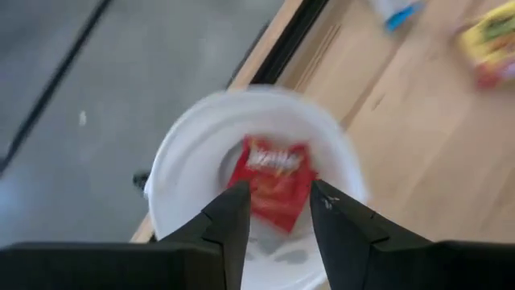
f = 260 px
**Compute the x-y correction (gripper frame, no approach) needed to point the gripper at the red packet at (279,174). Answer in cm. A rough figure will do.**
right by 1 cm / down by 5 cm

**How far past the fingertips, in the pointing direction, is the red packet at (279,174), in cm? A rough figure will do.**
about 12 cm

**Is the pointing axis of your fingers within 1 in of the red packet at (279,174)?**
no

